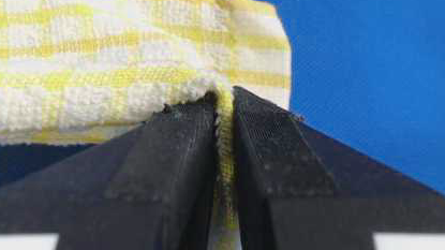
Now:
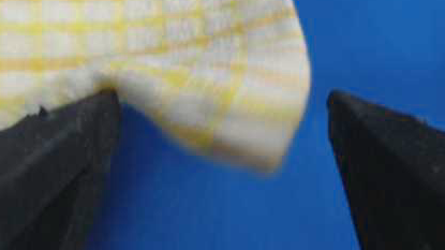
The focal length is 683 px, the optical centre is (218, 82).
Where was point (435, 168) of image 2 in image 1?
on the gripper
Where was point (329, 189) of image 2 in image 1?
out of view
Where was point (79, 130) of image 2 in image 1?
on the gripper
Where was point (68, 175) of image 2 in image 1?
on the gripper
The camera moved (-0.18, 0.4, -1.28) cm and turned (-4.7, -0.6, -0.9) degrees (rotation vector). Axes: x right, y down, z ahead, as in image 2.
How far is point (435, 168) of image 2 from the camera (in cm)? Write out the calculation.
In image 1: it moves with the camera, so can't triangulate
Estimated depth ≈ 10.6 cm
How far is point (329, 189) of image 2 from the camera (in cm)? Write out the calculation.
In image 1: out of view, so can't triangulate
Estimated depth ≈ 22.2 cm
